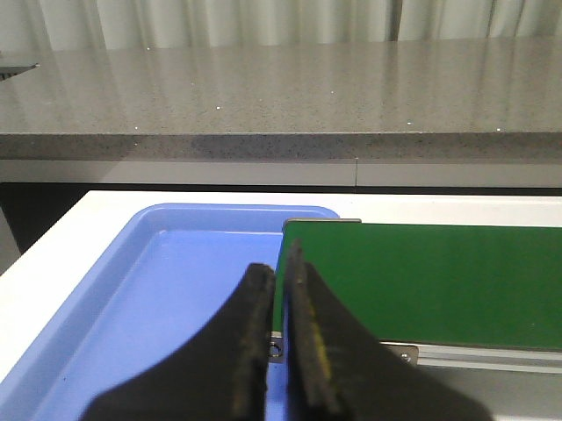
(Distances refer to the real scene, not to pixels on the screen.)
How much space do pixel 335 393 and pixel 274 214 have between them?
475 mm

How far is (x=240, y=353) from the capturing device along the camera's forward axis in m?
0.069

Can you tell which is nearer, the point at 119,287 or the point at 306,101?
the point at 119,287

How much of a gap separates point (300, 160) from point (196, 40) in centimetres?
71.1

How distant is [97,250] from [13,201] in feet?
0.988

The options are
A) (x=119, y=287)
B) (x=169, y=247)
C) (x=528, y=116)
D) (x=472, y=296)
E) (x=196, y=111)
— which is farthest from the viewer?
(x=196, y=111)

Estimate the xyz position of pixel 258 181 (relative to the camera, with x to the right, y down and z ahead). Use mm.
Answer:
(-35, -15, 646)

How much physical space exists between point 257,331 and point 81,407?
0.343 meters

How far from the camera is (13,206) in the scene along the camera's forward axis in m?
0.739

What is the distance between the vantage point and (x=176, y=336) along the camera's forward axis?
1.323 ft

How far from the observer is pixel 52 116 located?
715mm

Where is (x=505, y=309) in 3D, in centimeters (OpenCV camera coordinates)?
(16.7, 8.9, 32.5)

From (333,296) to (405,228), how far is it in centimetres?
35.0

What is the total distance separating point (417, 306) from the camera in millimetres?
334

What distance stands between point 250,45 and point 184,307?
870mm

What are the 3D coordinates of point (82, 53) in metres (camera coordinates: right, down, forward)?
(-0.538, -0.369, 1.169)

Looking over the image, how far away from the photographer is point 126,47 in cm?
119.1

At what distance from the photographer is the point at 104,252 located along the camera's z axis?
1.568 ft

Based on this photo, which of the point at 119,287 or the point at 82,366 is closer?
the point at 82,366

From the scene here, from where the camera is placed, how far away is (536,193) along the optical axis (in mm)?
595

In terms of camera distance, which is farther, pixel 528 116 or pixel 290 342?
pixel 528 116

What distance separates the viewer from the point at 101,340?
0.404m

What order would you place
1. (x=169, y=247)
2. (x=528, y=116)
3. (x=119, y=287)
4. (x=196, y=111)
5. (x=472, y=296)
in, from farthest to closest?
(x=196, y=111) → (x=528, y=116) → (x=169, y=247) → (x=119, y=287) → (x=472, y=296)
